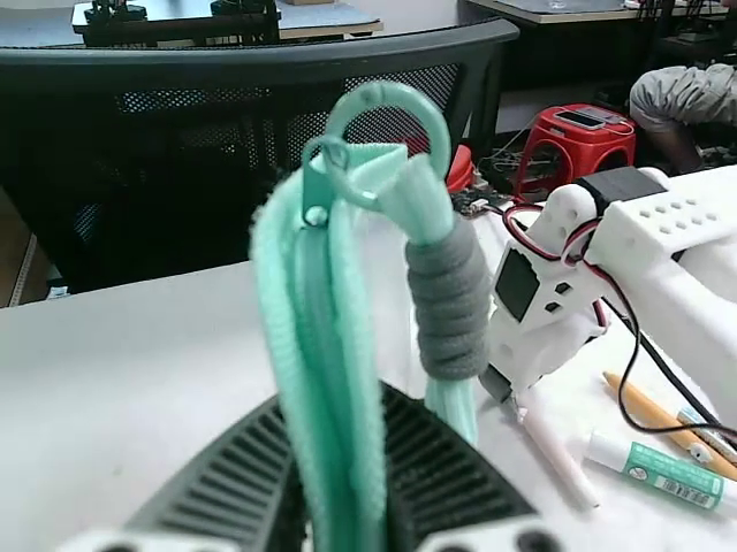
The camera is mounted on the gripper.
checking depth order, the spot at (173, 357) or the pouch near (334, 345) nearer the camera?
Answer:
pouch near (334, 345)
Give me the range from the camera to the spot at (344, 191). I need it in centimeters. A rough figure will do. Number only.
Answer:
10
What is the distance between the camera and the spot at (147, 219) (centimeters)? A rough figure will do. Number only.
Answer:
55
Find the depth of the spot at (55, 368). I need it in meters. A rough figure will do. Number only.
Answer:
0.36
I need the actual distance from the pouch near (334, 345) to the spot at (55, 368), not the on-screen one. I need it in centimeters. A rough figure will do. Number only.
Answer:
34
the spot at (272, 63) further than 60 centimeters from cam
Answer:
No
